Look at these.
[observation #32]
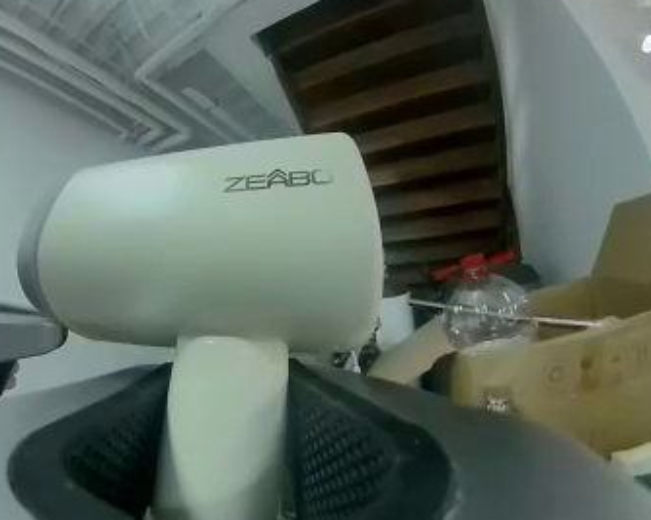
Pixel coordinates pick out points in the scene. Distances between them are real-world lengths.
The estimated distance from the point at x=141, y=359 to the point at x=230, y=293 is 2.46 meters.
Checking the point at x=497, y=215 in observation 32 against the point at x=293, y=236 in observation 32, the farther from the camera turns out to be the point at x=497, y=215 in observation 32.
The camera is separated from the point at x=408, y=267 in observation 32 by 2.73 meters.
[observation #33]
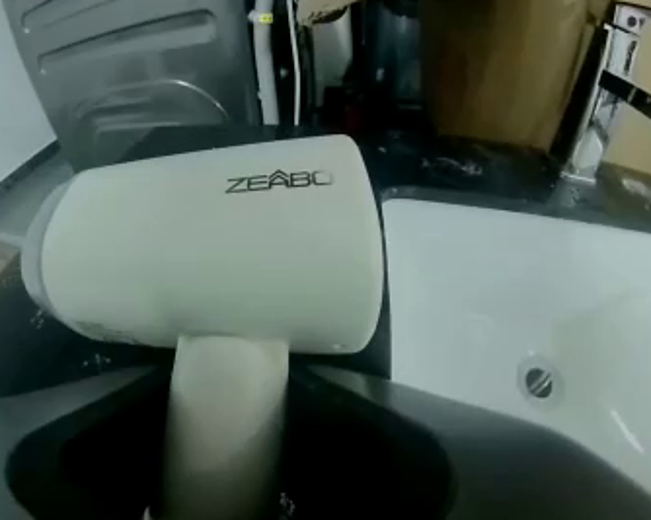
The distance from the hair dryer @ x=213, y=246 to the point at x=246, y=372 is 0.04 meters.
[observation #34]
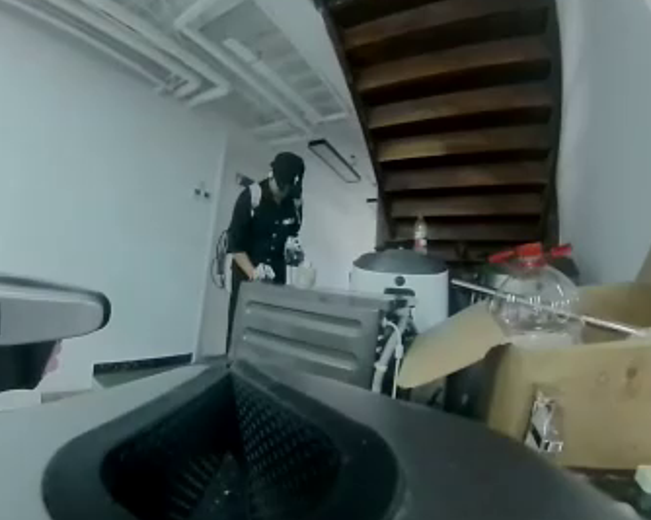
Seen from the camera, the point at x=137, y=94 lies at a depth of 1.67 meters.
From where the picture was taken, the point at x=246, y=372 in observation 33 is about 0.08 meters away.
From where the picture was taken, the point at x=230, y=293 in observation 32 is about 0.08 meters away.
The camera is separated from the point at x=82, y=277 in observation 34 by 1.47 meters.
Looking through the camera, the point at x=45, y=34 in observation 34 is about 0.97 meters away.
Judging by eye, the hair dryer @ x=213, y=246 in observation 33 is 0.08 meters from the camera.
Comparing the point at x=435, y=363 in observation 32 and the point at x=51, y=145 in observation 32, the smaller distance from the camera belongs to the point at x=435, y=363 in observation 32.
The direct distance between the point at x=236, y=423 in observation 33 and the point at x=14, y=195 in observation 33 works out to 1.95 meters.
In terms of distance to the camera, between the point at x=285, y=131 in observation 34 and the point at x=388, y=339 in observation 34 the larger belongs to the point at x=285, y=131 in observation 34.
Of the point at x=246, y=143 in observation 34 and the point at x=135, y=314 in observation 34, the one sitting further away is the point at x=246, y=143 in observation 34.
